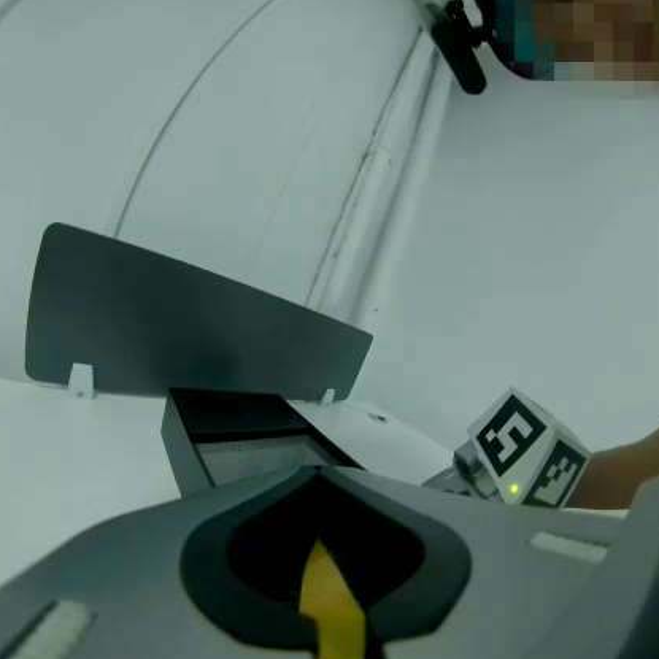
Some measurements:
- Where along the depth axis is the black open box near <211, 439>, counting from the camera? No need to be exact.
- 26 centimetres.
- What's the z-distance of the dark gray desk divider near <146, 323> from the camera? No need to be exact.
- 33 centimetres.
